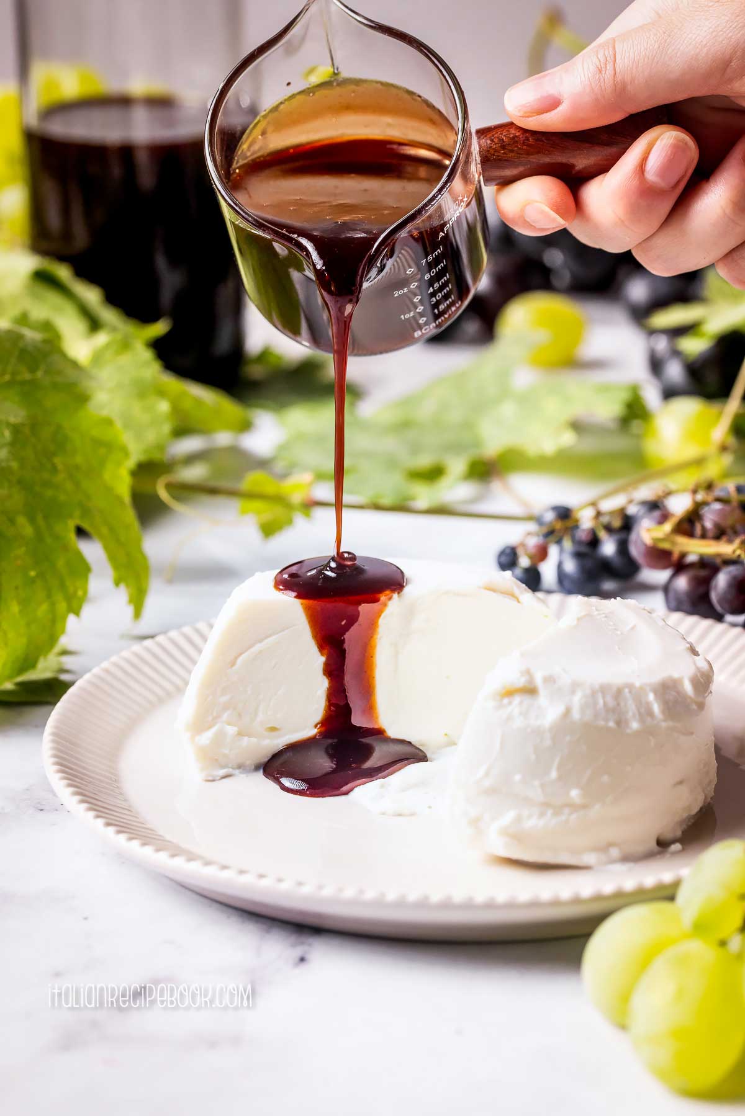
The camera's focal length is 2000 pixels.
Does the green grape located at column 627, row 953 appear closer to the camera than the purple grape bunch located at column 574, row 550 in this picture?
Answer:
Yes.
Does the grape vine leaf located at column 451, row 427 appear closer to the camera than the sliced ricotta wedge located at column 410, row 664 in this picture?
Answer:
No.
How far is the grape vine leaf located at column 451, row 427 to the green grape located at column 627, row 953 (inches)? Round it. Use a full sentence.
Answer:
A string stretched from the grape vine leaf located at column 451, row 427 to the green grape located at column 627, row 953 would measure 14 inches.
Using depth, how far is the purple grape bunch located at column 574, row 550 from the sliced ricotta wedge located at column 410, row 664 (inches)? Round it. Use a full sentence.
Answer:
Measured point to point, the purple grape bunch located at column 574, row 550 and the sliced ricotta wedge located at column 410, row 664 are 4 inches apart.
